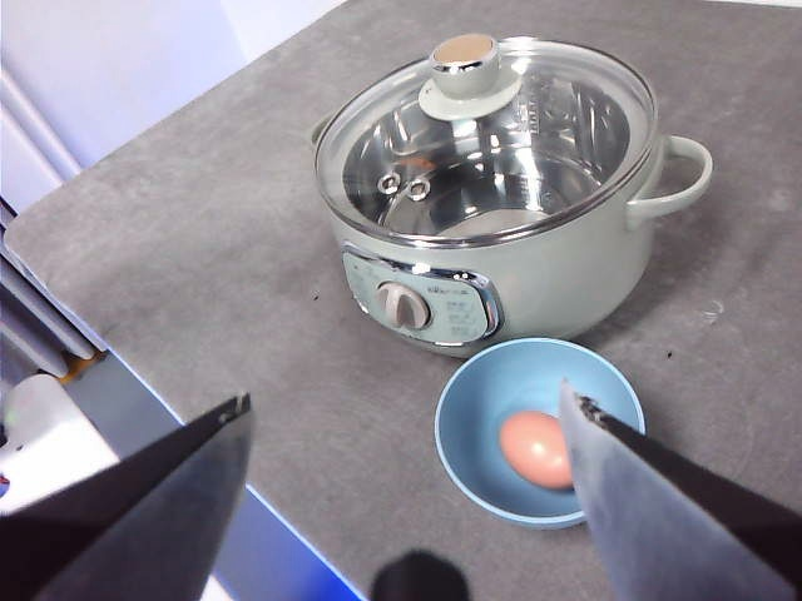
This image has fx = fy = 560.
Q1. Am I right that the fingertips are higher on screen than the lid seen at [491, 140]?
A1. No.

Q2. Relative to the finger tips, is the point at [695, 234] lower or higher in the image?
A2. Higher.

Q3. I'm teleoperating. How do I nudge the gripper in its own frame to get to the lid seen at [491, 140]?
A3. 2.7 in right, 1.0 in up, 14.8 in forward.

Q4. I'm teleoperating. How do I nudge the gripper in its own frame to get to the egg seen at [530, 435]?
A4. 3.0 in right, 5.3 in down, 7.2 in forward.

